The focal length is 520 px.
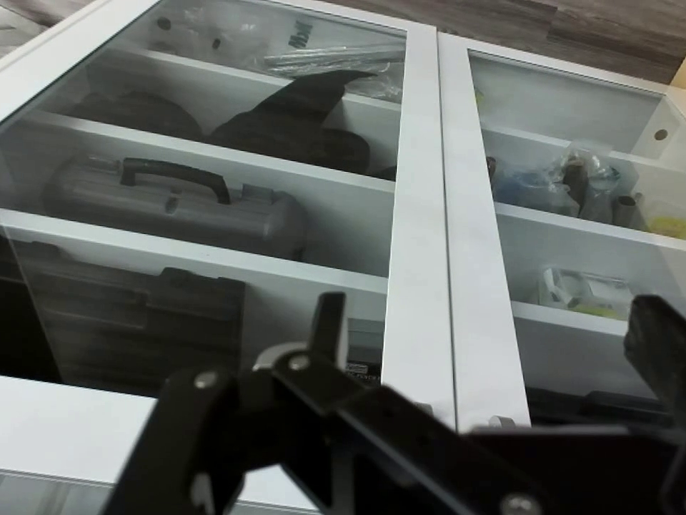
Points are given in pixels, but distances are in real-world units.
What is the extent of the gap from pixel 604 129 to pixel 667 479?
133.8 centimetres

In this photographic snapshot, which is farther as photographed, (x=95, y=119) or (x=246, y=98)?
(x=246, y=98)

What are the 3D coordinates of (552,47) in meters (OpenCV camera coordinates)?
(0.514, -0.515, 1.245)

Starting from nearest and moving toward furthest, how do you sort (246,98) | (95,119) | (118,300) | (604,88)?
(118,300) < (95,119) < (246,98) < (604,88)

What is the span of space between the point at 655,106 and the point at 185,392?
1367 mm

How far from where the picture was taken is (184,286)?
0.59 metres

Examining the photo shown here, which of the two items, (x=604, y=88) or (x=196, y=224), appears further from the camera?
(x=604, y=88)

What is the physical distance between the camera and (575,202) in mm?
918

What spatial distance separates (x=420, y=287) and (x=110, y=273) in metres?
0.34

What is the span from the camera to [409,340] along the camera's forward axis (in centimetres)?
47.7

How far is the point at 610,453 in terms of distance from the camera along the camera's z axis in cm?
8.7

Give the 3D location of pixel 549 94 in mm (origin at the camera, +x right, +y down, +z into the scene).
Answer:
(481, -381, 1182)

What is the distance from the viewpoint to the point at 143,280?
0.59 metres

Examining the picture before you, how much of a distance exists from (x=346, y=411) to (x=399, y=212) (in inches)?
21.26

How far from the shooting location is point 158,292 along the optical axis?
1.897 ft

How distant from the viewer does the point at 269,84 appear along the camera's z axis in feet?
3.12

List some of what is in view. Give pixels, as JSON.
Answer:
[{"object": "handle", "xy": [425, 406]}]

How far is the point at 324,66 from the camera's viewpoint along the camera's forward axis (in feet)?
3.74
